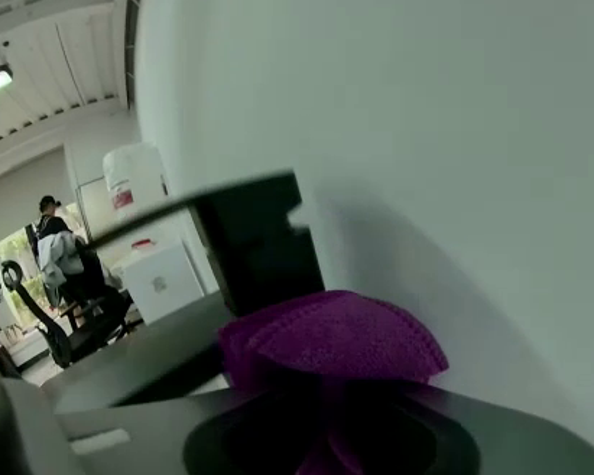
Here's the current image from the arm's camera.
- With the cloth near column 330, row 334 as zero, what's the depth of the spot at column 405, row 289?
- About 30mm.
- Give me the difference in range between the spot at column 362, row 83 and the spot at column 473, row 172, the first being farther.
- It's 29mm deeper.
- Estimate the camera's range to the spot at column 416, row 311.
- 115mm, roughly.
- Which is more close to camera, the spot at column 185, row 155 or the spot at column 393, row 296?
- Going with the spot at column 393, row 296.
- What is the depth value of the spot at column 382, row 354?
- The spot at column 382, row 354 sits about 83mm away.
- Quick check: how far is the spot at column 393, row 296 from the cloth near column 330, row 334?
- Straight line: 62mm.
